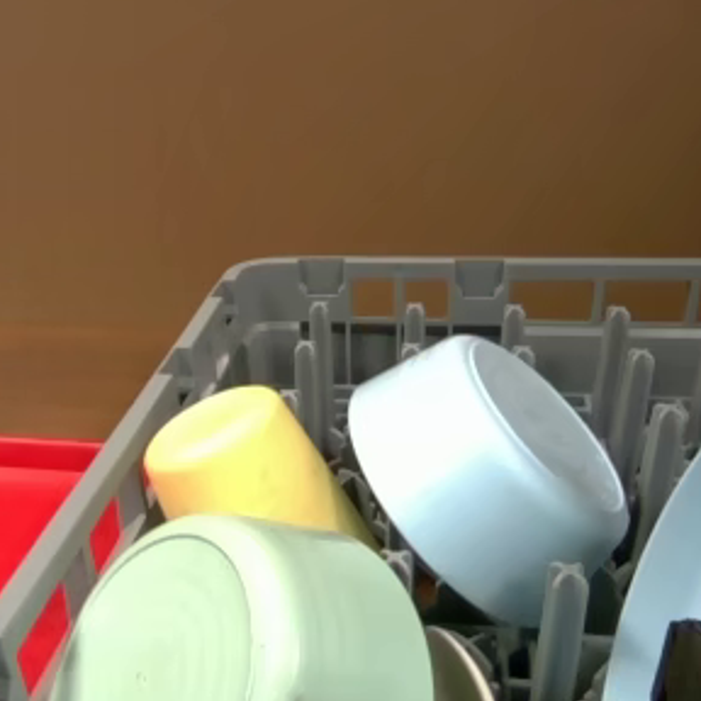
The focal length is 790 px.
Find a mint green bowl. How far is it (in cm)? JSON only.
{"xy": [244, 697], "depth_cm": 18.2}
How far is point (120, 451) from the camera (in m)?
0.30
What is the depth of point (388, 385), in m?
0.31
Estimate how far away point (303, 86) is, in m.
0.56
